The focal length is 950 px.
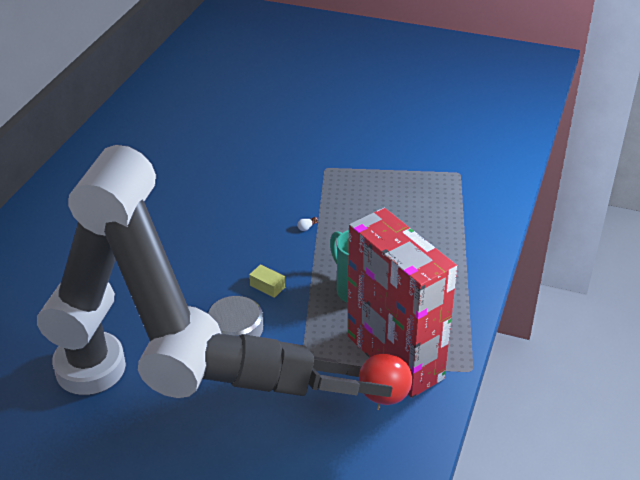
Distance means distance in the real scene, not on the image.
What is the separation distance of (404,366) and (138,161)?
42.4cm

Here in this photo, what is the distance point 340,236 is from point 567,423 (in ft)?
4.15

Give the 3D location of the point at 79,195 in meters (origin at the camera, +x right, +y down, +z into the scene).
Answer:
(-0.281, -0.052, 1.115)

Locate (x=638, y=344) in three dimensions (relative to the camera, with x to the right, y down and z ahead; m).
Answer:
(0.894, 0.293, 2.679)

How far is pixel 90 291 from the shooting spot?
124.8 centimetres

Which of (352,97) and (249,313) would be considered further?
(352,97)

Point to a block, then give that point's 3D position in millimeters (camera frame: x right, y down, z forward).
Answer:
(267, 281), at (-83, 65, 1504)

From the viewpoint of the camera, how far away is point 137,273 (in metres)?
1.13

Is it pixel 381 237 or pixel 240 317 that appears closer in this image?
pixel 381 237

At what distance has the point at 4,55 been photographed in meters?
3.96

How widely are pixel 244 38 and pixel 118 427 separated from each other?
110.8cm

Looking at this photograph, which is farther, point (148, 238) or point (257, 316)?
point (257, 316)

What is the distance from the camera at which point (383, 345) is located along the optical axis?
1358 millimetres

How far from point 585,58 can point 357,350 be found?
1.28m

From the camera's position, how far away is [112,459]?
4.186ft

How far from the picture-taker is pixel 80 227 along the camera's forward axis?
1180mm

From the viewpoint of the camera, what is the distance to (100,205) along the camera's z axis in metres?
1.12

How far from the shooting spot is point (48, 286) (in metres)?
1.54
